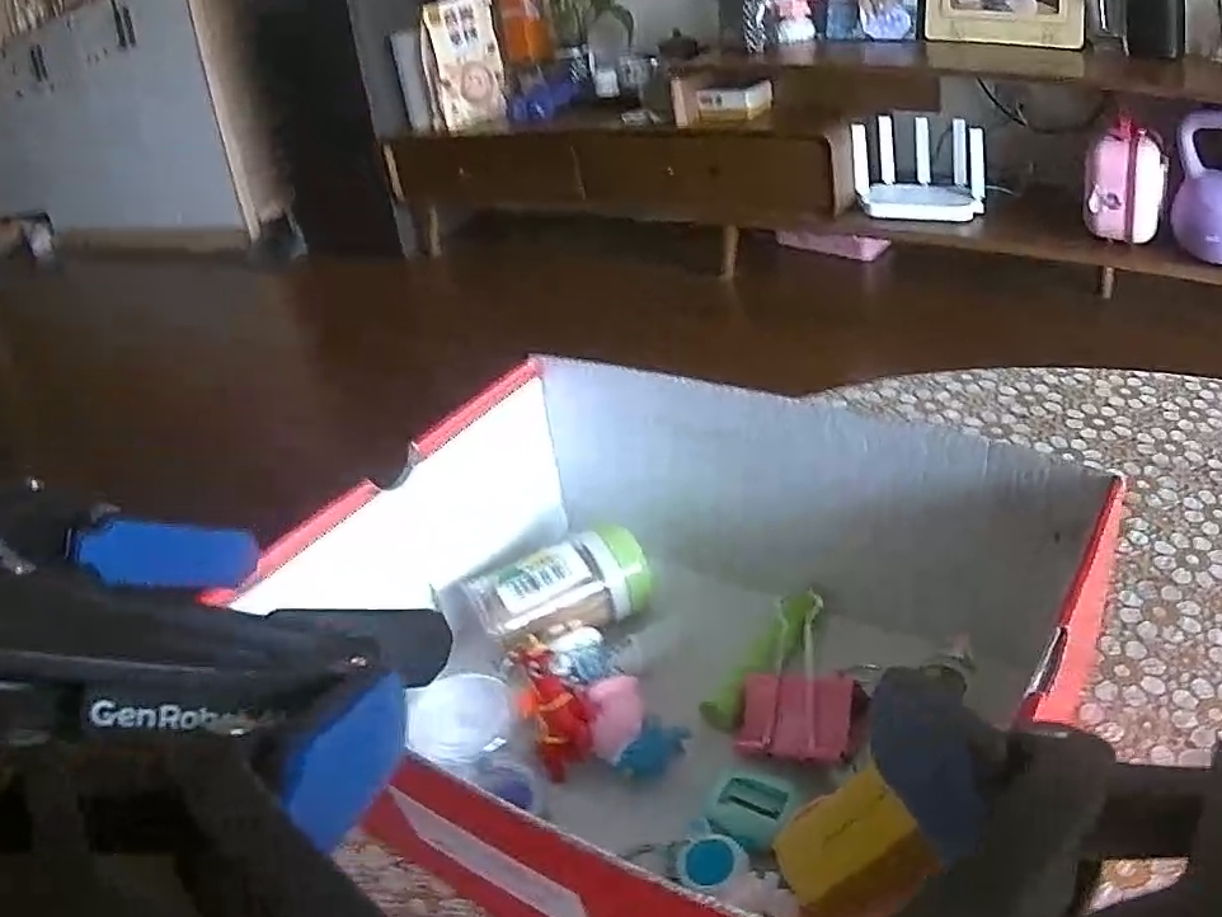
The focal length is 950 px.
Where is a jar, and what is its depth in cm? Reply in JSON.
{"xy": [595, 577], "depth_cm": 42.5}
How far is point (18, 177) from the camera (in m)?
3.580
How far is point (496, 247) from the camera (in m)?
2.451
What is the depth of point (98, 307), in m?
2.766
